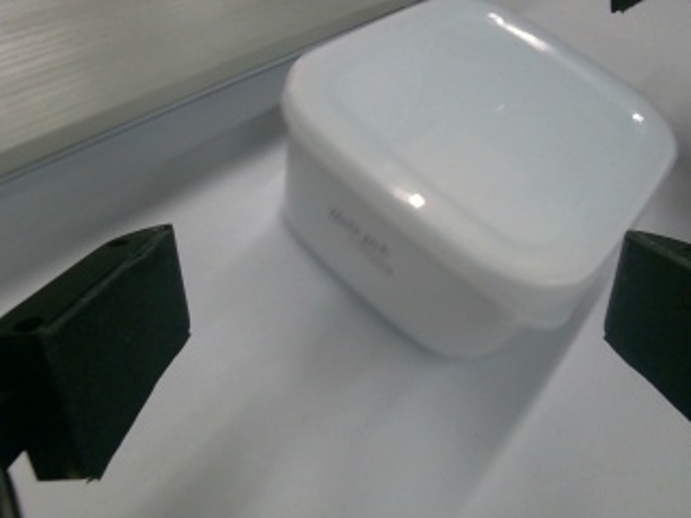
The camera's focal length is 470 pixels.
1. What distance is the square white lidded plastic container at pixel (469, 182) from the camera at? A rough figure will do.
5 inches
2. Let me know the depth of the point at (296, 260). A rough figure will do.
7 inches
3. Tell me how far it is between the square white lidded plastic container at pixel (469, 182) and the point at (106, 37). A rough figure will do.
7 inches
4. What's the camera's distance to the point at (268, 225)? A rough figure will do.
8 inches
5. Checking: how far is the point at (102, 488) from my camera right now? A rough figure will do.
5 inches
